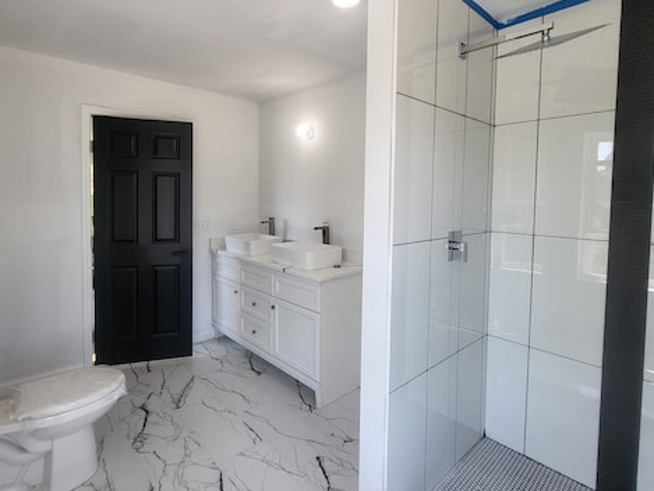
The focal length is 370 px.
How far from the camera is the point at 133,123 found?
2.63m

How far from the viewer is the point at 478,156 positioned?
1786 mm

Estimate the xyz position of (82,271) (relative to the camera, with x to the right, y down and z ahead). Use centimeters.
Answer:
(-177, 18, 262)

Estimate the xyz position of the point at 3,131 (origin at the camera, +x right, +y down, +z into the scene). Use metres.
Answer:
(-2.07, -0.73, 2.22)

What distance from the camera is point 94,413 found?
165 centimetres

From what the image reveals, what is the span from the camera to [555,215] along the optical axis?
1.74 metres

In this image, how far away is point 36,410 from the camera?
5.02 ft

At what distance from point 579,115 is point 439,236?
0.82 metres

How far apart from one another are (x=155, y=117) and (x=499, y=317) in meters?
2.75

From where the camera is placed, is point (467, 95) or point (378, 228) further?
point (467, 95)

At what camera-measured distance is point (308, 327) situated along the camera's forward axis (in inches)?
93.3

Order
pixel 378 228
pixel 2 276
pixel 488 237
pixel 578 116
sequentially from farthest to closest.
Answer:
pixel 2 276 > pixel 488 237 > pixel 578 116 > pixel 378 228

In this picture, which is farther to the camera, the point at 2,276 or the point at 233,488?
the point at 2,276

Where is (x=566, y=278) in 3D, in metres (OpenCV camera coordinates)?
(1.07, 0.14, 1.74)

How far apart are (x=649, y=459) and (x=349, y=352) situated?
57.3 inches

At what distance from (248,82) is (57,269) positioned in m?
1.95

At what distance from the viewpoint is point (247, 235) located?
339cm

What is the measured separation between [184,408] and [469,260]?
6.16ft

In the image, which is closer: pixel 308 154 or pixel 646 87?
pixel 646 87

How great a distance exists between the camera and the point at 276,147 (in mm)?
3305

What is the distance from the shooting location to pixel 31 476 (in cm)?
166

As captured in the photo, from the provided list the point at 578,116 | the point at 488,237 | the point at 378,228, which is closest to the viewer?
the point at 378,228

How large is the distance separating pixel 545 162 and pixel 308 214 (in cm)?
179
